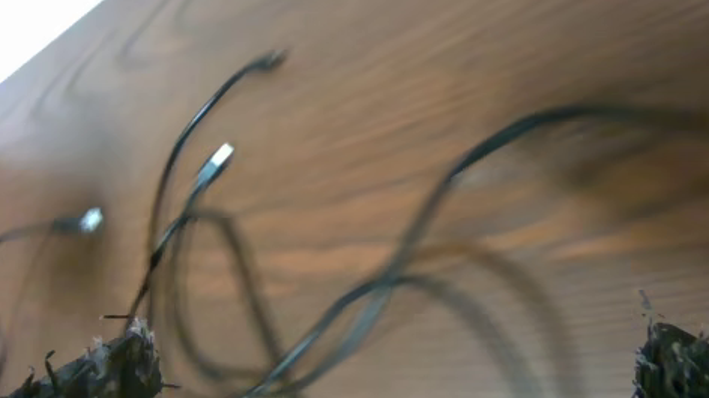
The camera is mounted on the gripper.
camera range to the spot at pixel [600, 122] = 0.192 metres
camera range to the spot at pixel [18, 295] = 0.514 metres
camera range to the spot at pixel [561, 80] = 0.206 metres
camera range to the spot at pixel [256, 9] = 0.364 metres
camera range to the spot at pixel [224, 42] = 0.381 metres
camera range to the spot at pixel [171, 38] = 0.436 metres
